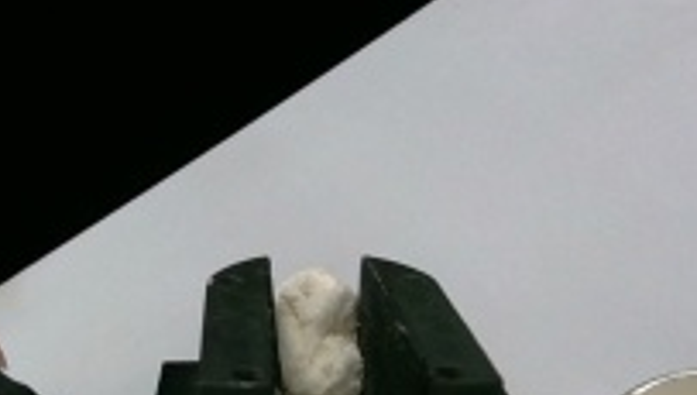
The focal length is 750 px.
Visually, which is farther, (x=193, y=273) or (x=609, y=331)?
(x=193, y=273)

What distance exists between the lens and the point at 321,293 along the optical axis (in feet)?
0.351

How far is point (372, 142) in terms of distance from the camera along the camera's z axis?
0.430 metres

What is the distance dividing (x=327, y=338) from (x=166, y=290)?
0.308 meters

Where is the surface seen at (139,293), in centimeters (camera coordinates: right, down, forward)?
(-11.6, 5.3, 39.8)

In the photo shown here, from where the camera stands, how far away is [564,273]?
0.298 metres

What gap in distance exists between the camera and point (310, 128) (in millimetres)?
471

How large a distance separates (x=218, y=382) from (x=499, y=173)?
302mm

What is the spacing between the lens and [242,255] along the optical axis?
0.388 metres

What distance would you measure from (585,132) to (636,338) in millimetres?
128

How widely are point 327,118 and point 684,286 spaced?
25.3 centimetres

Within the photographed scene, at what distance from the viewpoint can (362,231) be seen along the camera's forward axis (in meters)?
0.366

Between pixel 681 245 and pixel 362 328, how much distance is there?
0.712 ft

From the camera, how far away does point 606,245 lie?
30.1cm

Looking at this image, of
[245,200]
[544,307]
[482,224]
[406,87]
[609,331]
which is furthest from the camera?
[406,87]

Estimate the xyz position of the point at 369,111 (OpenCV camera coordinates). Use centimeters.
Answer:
(1.1, -5.0, 45.8)

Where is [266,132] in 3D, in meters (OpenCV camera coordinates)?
(-0.055, -0.042, 0.492)

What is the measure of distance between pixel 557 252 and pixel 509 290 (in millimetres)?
25

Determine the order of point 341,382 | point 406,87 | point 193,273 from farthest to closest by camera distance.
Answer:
point 406,87, point 193,273, point 341,382

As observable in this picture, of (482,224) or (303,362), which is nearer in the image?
(303,362)

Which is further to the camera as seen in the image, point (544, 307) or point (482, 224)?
point (482, 224)

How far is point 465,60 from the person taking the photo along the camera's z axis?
0.462 meters

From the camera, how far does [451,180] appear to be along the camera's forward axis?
1.220ft
